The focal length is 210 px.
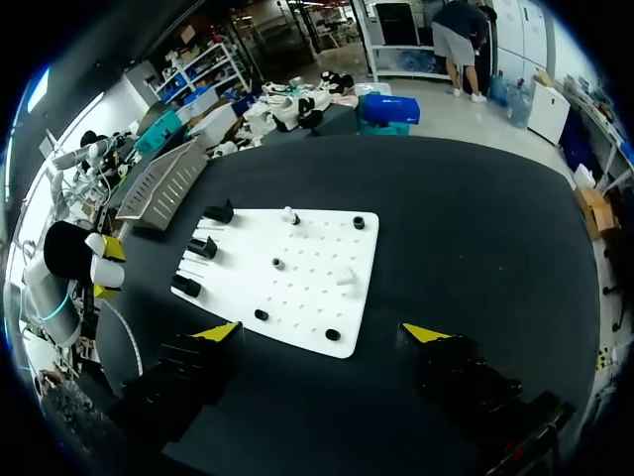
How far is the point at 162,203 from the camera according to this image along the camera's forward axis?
14.33 inches

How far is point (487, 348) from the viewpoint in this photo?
13.6cm

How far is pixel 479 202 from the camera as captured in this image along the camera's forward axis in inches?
8.08

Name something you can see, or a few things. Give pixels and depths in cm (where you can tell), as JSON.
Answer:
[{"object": "white board", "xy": [317, 239], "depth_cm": 23.9}, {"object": "case", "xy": [100, 271]}]

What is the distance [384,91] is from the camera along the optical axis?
111.7 cm

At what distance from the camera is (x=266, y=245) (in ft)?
0.843

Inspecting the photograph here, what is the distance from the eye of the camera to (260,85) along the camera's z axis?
2.679m

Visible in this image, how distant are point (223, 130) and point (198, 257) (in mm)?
1654

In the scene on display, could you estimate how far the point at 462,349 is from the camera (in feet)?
0.198

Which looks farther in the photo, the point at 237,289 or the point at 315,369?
the point at 237,289

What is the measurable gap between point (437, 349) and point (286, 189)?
0.953 ft

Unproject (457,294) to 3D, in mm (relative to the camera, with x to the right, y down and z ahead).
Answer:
(134, 44, 172)

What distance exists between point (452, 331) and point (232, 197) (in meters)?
0.378

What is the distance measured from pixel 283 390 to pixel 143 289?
0.376m

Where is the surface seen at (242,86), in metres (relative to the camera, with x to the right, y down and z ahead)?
(-1.315, -2.697, 2.513)

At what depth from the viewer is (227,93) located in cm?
239.2

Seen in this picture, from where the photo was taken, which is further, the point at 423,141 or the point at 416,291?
the point at 423,141
